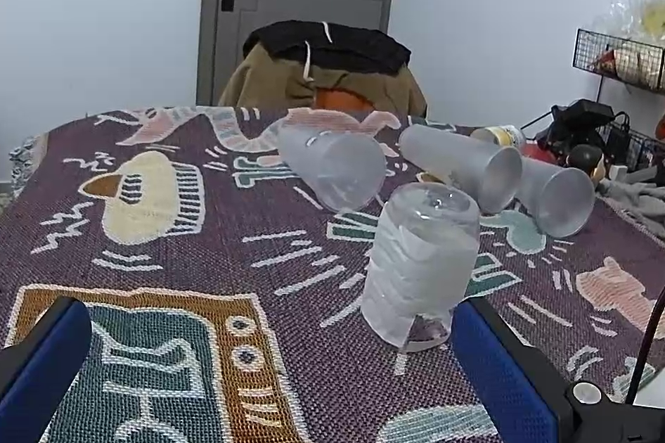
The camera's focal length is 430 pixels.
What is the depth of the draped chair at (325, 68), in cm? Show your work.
True size ≈ 52.8 cm
Opposite edges: (238, 63), (411, 73)
Size in pixels = √((411 - 238)² + (73 - 63)²) = 173 px
Distance from the camera = focal length · true size / size in pixels = 430 · 52.8 / 173 = 131.2 cm
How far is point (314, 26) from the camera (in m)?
1.317
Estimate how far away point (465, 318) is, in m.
0.100
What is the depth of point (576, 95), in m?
0.969
